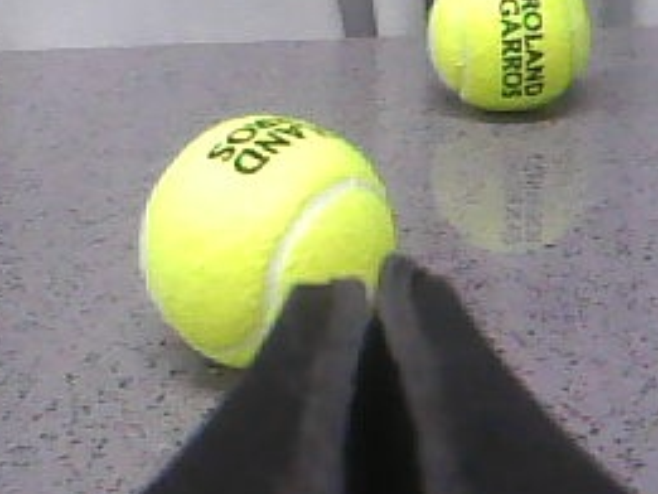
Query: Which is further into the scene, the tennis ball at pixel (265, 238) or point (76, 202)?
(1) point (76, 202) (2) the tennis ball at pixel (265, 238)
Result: 1
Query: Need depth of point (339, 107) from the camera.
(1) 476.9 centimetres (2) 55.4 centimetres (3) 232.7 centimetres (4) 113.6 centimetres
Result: 2
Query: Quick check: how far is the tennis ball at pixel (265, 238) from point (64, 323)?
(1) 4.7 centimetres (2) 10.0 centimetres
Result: 2
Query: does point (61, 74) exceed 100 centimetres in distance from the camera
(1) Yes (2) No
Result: 2
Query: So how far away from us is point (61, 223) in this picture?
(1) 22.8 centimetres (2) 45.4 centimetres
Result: 2
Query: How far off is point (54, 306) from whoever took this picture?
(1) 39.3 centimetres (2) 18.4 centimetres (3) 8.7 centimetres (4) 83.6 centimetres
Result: 1
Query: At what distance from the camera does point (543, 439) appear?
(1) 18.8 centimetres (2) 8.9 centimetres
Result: 2
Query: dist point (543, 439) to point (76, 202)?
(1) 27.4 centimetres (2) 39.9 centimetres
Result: 2
